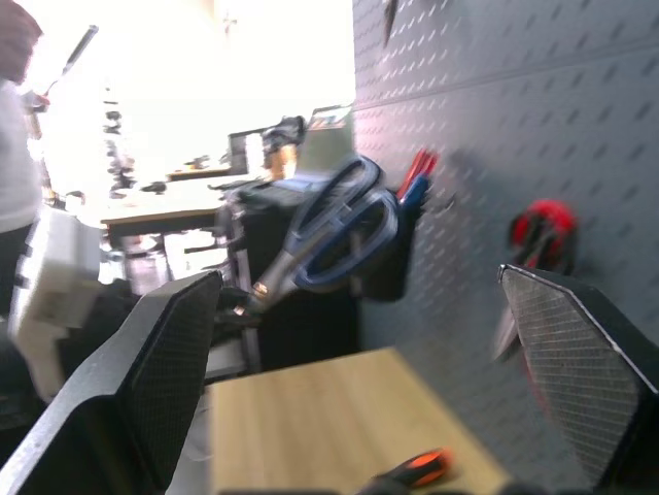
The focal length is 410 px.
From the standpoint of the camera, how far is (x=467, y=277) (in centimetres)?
42.7

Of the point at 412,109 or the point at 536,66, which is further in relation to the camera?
the point at 412,109

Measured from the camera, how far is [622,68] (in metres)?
0.240

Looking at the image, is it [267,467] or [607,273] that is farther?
[267,467]

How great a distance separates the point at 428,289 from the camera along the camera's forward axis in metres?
0.519

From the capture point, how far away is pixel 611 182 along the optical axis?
25.6 cm

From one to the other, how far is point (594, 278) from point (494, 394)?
0.616 ft

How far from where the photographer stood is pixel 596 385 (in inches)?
2.84

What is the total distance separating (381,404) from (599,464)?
0.508 meters

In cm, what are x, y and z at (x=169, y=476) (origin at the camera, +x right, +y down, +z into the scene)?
(-2.8, 4.1, 7.2)

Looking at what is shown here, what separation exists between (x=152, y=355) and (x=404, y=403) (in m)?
0.525

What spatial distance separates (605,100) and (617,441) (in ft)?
0.845

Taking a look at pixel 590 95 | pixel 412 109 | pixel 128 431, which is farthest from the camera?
pixel 412 109

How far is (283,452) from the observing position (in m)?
0.484

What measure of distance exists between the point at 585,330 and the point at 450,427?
46.7 cm

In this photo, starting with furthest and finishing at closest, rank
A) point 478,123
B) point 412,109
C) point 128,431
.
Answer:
point 412,109 → point 478,123 → point 128,431

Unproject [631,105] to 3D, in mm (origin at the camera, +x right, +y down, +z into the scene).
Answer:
(181, -84, 238)

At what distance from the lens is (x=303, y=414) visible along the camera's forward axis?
0.544m

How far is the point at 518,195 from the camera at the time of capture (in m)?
0.333

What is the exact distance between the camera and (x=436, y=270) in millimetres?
492

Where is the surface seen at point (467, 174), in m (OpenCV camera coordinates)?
(0.140, -0.072, 0.398)

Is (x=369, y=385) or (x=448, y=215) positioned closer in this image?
(x=448, y=215)
